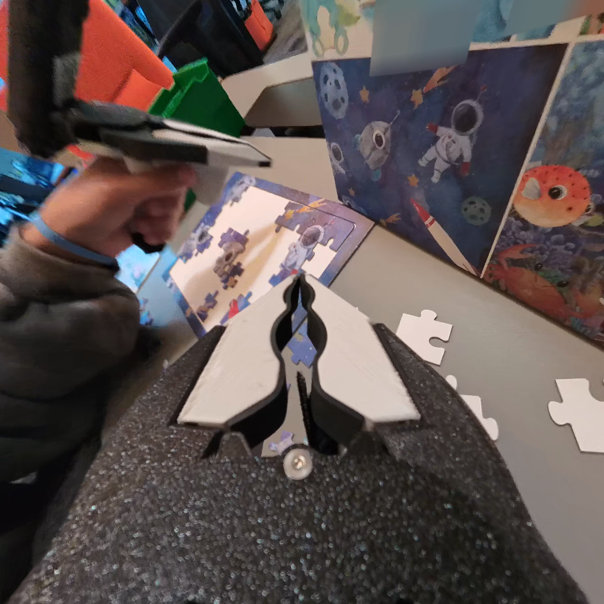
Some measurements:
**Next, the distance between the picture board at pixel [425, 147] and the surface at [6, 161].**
6.147 m

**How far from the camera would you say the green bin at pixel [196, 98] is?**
0.401 m

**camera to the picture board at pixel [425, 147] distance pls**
0.139 m

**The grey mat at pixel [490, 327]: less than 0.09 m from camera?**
no

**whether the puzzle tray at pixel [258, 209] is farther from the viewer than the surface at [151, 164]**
yes

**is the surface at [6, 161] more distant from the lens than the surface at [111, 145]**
yes

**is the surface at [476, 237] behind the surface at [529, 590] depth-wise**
yes

